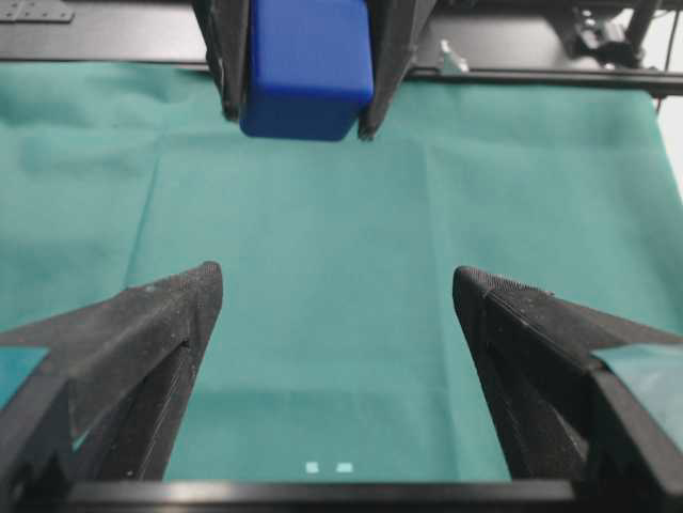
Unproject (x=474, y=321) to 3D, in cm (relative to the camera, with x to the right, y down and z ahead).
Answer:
(3.2, 1.5, 15.1)

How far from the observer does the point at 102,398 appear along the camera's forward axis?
0.10 metres

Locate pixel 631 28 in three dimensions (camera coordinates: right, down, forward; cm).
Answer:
(32.4, -24.1, 72.7)

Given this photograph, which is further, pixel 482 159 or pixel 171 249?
pixel 482 159

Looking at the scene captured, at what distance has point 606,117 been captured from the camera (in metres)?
0.66

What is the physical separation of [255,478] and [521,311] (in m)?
0.33

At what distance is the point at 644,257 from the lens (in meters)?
0.55

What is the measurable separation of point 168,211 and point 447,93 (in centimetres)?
29.8

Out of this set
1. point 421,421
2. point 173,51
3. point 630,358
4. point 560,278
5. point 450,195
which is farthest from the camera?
point 173,51

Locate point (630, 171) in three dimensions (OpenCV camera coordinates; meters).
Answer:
(0.270, -0.073, 0.610)

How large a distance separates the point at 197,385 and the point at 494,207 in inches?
11.29

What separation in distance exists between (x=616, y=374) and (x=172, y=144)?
0.56 meters

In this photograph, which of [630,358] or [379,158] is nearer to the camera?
[630,358]

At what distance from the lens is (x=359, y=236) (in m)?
0.55

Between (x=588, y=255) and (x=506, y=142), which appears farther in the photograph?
(x=506, y=142)

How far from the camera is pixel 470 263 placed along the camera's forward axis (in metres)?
0.54

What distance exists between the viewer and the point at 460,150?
0.62m

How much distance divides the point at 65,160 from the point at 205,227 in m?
0.15

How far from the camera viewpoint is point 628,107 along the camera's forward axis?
2.177 ft

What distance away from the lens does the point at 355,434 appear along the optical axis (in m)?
0.44

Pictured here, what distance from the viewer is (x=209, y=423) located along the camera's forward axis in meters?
0.44

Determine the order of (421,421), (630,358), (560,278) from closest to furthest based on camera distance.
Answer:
(630,358)
(421,421)
(560,278)

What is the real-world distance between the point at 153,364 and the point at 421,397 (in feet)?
1.19
